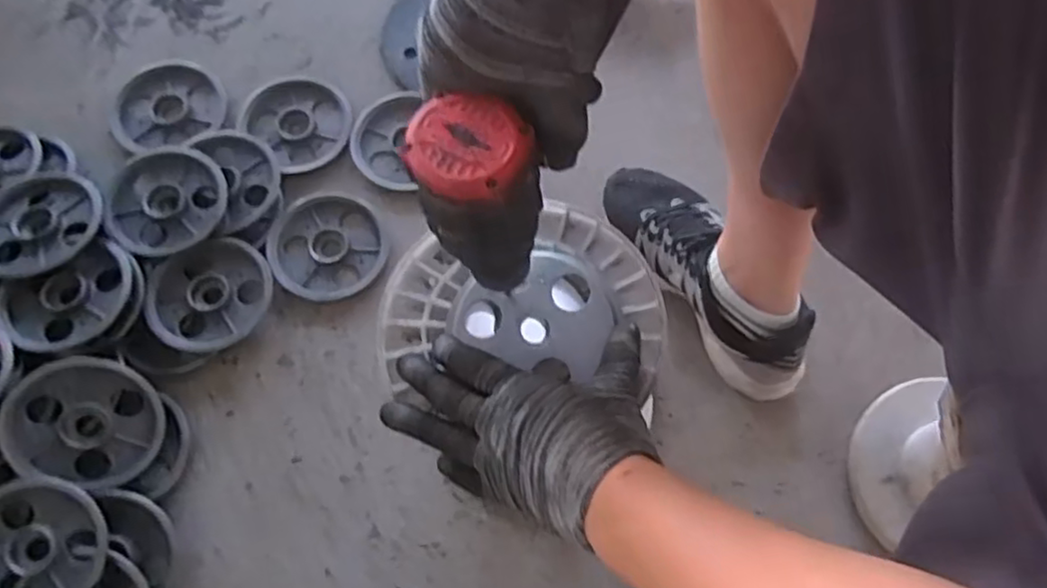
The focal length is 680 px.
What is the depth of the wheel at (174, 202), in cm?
72.0
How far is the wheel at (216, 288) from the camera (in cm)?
70.4
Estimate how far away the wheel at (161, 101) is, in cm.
77.0
